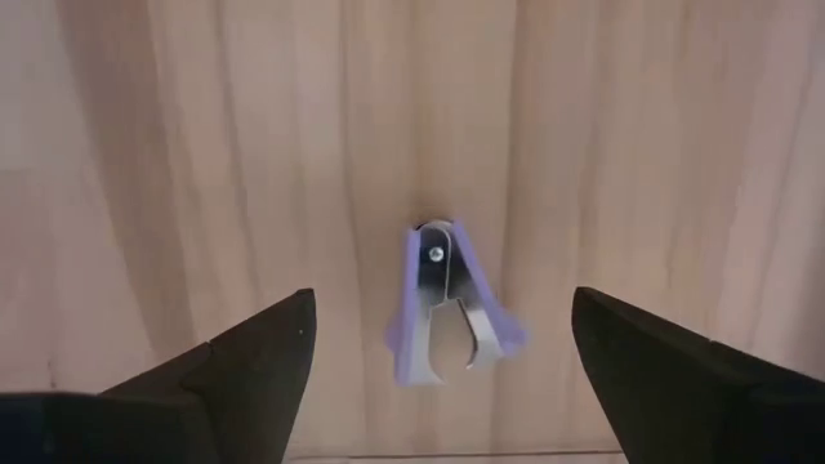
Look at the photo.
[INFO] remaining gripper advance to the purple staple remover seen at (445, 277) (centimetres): 3
